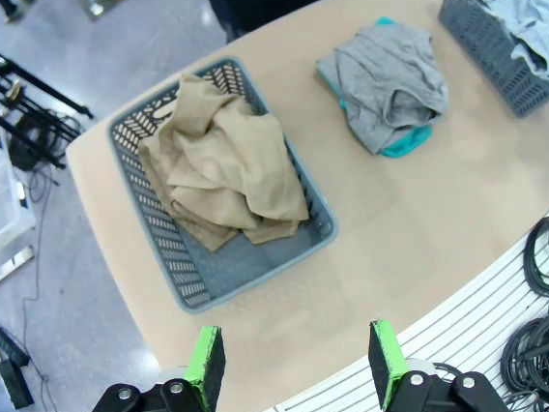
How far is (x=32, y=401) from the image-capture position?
1.33 m

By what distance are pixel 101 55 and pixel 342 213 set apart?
1777 millimetres

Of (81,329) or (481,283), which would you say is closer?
(481,283)

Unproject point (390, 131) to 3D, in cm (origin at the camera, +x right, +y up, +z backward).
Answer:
(18.0, 11.7, -52.2)

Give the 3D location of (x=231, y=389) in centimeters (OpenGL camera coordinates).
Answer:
(-7.0, -29.5, -51.1)

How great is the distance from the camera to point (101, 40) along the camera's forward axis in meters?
1.70

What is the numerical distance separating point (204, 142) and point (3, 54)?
2.48 metres

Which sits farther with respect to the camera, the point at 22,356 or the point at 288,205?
the point at 22,356

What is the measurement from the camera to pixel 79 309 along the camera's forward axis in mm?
1435

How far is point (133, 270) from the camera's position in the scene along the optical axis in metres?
0.56

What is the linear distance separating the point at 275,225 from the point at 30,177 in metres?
1.69

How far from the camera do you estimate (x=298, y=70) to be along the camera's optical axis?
1.966ft

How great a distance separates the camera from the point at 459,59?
582mm

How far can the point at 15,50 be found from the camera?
177.2 cm

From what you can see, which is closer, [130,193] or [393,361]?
[393,361]

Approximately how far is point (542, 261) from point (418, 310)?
40.3 cm

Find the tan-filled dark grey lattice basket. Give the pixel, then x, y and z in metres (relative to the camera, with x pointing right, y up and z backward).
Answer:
[206,273], at (-0.108, -0.106, -0.543)

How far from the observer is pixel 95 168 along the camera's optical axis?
596mm
